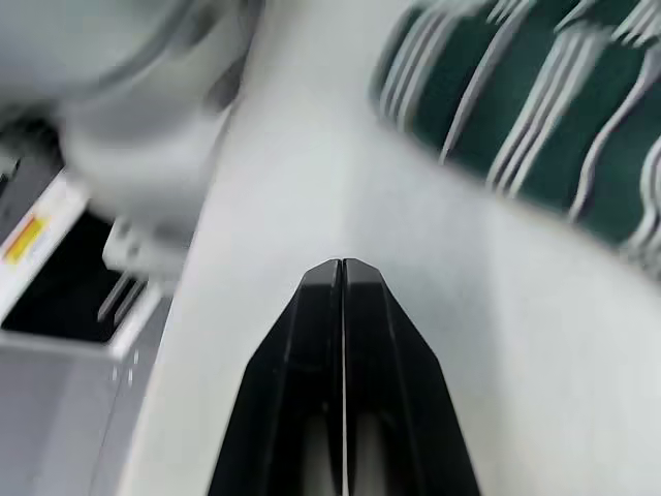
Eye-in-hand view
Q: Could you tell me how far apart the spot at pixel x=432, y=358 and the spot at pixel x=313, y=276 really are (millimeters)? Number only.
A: 35
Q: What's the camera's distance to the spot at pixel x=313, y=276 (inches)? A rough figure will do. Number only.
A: 3
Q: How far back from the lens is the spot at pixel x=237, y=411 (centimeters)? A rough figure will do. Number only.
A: 6
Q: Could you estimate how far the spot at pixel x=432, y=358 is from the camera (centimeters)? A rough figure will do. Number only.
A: 6
